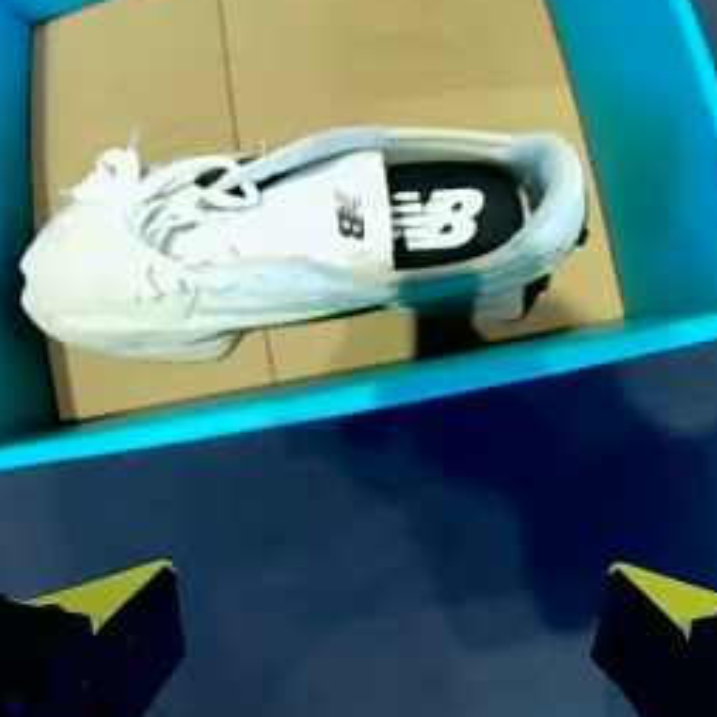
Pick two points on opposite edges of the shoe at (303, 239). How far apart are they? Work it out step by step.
True size ≈ 7.2 cm
Edge pixels: (295, 144), (310, 316)
Apparent size = sqrt((310 - 295)^2 + (316 - 144)^2) = 173 px
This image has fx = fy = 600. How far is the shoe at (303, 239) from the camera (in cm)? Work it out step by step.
Depth = focal length * true size / apparent size = 600 * 7.2 / 173 = 25.0 cm
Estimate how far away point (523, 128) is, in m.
0.336
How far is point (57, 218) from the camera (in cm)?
27.2
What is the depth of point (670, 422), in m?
0.344
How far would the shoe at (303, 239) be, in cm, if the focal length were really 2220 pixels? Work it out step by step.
Depth = focal length * true size / apparent size = 2220 * 7.2 / 173 = 92.4 cm
